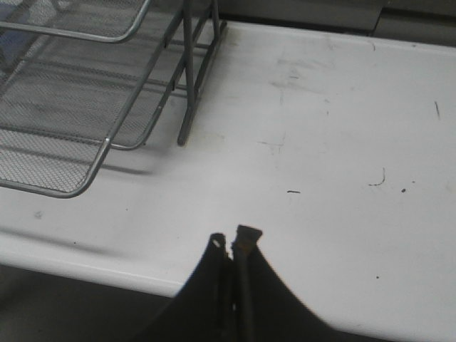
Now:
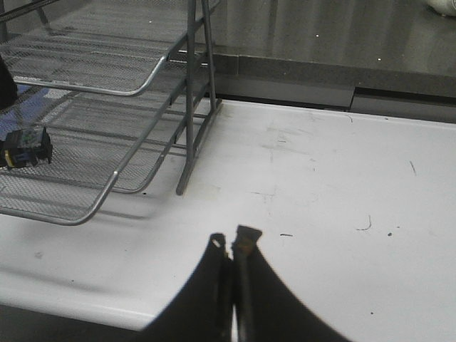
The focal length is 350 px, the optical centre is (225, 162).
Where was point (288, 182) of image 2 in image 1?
[299, 128]
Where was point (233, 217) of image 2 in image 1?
[238, 173]
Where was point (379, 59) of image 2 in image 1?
out of view
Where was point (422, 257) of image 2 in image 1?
[435, 216]
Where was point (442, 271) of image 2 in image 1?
[454, 232]
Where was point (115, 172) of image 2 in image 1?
[107, 140]
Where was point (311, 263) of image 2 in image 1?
[318, 224]
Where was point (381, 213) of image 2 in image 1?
[397, 165]
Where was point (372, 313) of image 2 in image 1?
[377, 277]
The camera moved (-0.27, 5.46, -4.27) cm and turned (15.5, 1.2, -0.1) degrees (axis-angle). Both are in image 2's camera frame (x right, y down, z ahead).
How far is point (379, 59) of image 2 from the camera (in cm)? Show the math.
Match in image 1: out of view, so can't triangulate
Depth: about 65.2 cm
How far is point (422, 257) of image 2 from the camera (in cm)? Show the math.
Match in image 1: (435, 216)
Lens distortion: small
With the camera's turn undone = (435, 216) rotated by (-15.5, -1.2, 0.1) degrees = (442, 319)
Parallax in y = 319 - 257 = 62 px
Pixels from centre = 319 - 162 = 157 px
Depth = (focal length * move down - pixels from centre * move ahead) / parallax = (350 * 5.46 - 157 * (-4.27)) / 62 = (1911 - (-670.39)) / 62 = 2581.39 / 62 = 41.6 cm
